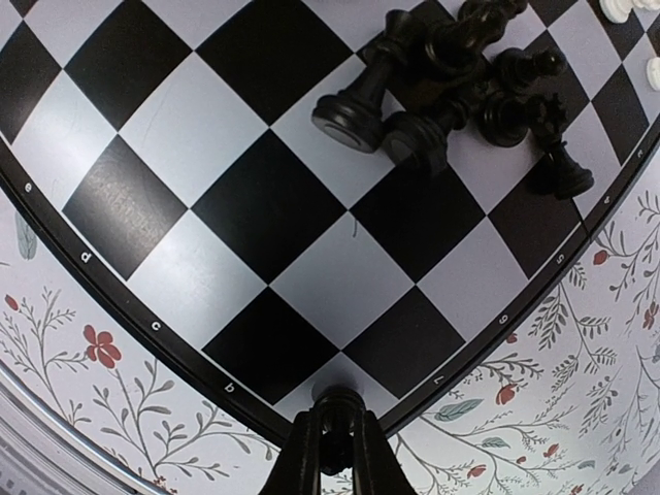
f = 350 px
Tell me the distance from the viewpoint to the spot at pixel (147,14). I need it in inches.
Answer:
3.0 in
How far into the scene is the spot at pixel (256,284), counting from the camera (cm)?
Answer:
10.0 cm
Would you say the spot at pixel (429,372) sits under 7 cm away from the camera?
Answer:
no
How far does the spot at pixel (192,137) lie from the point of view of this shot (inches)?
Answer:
3.5 in
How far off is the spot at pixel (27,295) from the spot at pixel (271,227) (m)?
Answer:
0.113 m
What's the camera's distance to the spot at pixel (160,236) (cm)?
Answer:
9.3 cm
